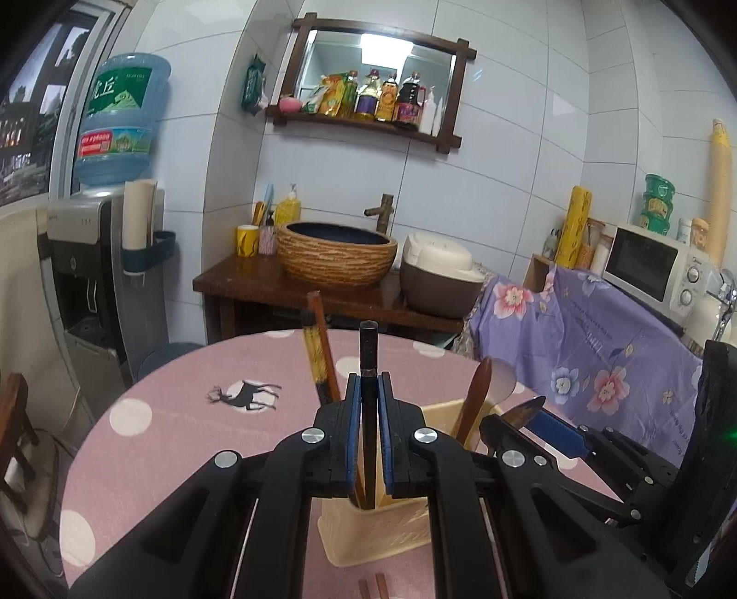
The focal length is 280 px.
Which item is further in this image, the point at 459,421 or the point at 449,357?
the point at 449,357

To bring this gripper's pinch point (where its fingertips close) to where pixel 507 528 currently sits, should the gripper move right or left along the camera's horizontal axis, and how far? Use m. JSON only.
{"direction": "right", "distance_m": 0.035}

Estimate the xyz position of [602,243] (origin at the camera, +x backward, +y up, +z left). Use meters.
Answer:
(-0.822, 0.260, -0.933)

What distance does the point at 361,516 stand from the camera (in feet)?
0.375

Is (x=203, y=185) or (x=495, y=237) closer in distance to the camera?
(x=203, y=185)

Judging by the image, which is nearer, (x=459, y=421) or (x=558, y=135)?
(x=459, y=421)

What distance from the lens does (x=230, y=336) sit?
78.9cm

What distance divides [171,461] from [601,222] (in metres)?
1.437

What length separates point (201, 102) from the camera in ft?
1.762

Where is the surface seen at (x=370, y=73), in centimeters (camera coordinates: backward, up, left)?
(-79.1, 89.0, -0.4)

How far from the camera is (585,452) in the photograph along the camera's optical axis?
113 mm

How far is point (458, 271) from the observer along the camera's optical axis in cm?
68.4

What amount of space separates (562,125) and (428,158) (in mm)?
751

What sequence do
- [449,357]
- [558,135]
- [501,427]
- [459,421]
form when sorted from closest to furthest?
[501,427]
[459,421]
[449,357]
[558,135]

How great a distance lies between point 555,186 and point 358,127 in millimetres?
935

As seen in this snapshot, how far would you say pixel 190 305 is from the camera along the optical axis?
78.8 cm

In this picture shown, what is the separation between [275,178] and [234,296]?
0.572 m

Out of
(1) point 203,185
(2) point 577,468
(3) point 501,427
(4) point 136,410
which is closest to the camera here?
(3) point 501,427

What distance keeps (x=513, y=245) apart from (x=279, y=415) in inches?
47.46

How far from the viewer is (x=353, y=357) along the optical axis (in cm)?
51.1

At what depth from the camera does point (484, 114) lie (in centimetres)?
91.2

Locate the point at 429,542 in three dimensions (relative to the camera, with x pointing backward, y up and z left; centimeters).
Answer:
(-20.8, -23.6, -6.0)

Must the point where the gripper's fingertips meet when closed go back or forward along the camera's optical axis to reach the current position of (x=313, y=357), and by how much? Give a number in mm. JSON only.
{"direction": "forward", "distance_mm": 21}

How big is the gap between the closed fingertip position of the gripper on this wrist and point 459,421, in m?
0.122

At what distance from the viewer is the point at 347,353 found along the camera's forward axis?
0.518 m

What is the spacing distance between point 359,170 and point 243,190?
0.451 m

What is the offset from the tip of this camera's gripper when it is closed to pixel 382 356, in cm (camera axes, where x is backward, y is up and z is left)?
(-39.7, -5.5, -2.4)
